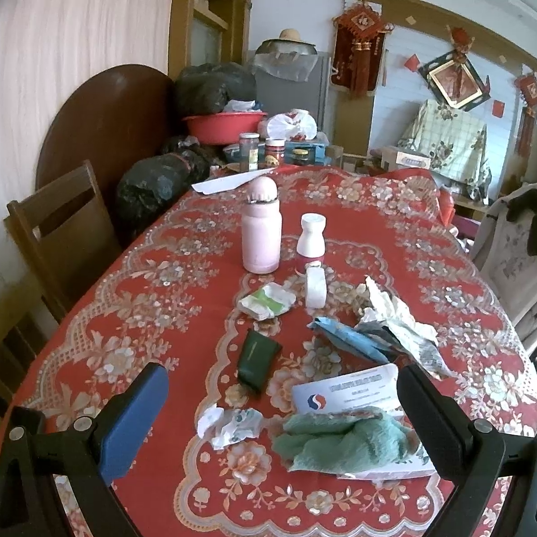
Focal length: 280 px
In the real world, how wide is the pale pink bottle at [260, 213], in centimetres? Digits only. 6.6
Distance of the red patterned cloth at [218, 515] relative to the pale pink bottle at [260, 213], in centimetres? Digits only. 40.8
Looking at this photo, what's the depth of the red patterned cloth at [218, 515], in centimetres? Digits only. 19.2
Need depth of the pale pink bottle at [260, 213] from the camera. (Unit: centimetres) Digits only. 42.0
